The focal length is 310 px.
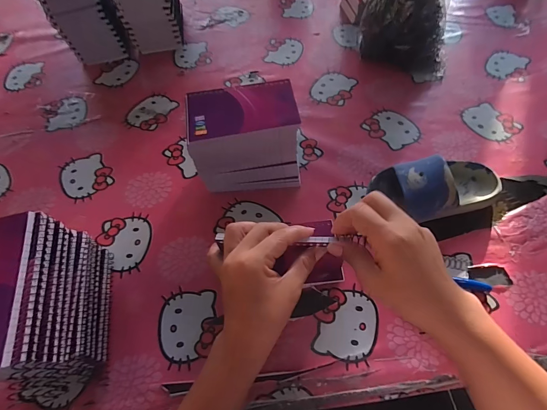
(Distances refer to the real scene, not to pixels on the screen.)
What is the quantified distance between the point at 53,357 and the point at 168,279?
0.486 feet

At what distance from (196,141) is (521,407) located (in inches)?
15.07

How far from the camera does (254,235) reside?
28.8cm

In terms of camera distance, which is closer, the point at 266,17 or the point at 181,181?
the point at 181,181

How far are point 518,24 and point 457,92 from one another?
24.6 centimetres

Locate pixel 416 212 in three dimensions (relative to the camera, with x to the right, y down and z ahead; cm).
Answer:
(17.8, 1.0, 38.5)

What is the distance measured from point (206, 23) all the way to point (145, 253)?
0.522 meters

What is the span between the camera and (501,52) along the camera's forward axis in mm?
581

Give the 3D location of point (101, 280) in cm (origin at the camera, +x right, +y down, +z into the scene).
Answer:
(-20.4, 9.1, 37.5)

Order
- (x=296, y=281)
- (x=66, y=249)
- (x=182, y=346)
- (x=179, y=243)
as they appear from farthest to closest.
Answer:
1. (x=179, y=243)
2. (x=182, y=346)
3. (x=66, y=249)
4. (x=296, y=281)

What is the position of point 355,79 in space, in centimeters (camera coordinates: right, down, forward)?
(14.8, -22.3, 56.3)

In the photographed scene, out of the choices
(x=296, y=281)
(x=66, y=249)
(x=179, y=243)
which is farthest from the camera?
(x=179, y=243)

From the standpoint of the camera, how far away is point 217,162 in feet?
1.300

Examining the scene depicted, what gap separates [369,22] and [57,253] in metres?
0.562

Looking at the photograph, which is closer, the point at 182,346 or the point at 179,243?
the point at 182,346

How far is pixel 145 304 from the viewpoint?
382mm

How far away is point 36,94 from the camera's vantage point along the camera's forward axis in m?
0.595

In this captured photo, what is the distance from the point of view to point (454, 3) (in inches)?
26.23

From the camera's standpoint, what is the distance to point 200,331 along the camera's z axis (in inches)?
14.15

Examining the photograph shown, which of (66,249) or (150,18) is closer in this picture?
(66,249)

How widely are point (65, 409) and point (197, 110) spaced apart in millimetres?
356

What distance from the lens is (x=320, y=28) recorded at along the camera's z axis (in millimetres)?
654

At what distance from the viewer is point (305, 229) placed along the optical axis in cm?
29.9
